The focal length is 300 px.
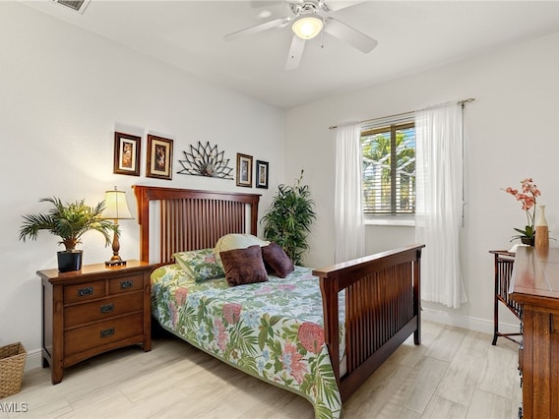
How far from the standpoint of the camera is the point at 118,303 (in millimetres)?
2328

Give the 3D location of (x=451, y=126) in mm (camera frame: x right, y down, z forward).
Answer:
(1749, -849, 3047)

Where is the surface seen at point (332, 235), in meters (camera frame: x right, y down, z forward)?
(0.71, 0.35, 4.03)

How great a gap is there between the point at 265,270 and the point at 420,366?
4.79 ft

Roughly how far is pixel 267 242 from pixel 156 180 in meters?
1.35

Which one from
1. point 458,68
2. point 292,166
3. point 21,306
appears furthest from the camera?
point 292,166

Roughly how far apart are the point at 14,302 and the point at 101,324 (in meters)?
0.65

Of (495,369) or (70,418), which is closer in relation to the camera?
(70,418)

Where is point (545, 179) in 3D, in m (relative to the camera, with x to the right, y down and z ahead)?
(2.35, -0.27, 2.65)

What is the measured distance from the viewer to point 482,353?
8.11ft

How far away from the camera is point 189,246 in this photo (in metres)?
3.22

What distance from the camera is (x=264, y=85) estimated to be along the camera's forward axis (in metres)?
3.63

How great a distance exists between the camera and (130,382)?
2.05 m

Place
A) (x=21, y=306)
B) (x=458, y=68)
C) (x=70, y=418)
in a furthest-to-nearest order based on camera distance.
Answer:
(x=458, y=68) > (x=21, y=306) > (x=70, y=418)

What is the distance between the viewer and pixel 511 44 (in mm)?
2798

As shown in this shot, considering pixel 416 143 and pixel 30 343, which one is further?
pixel 416 143

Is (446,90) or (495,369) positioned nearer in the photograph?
(495,369)

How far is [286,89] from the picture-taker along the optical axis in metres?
3.79

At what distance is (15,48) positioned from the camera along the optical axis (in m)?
2.17

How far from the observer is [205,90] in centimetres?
348

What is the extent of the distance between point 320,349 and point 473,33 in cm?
289

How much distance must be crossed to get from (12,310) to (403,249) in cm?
305

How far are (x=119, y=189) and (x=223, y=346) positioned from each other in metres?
1.74
